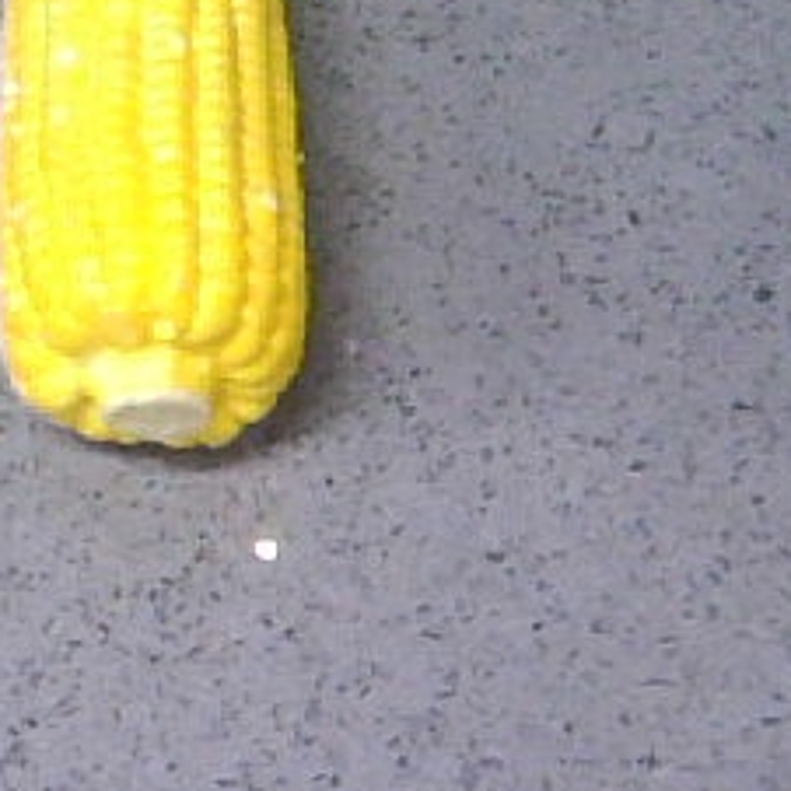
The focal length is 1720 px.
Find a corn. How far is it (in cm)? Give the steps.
Location: (145, 134)
Opposite edges: (1, 85), (292, 85)
Size in the image = 292 - 1 = 291 px
Actual size ≈ 4.9 cm
Depth = focal length × actual size / size in the image = 1720 × 4.9 / 291 = 29.0 cm
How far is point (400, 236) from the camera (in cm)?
31.6
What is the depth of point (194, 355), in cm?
26.6
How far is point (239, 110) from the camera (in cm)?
27.9
